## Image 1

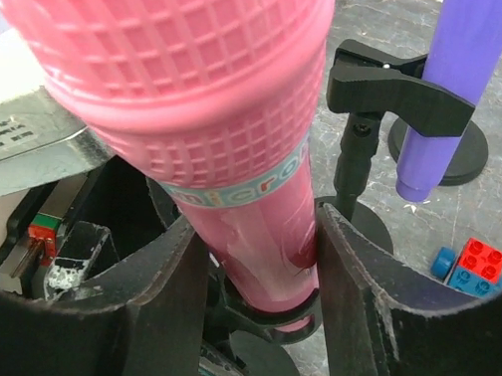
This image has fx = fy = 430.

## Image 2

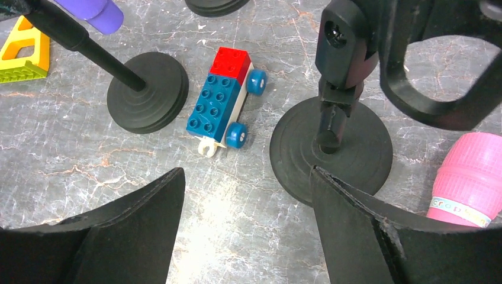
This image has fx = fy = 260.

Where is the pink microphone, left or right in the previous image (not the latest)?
left

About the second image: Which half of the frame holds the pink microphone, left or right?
right

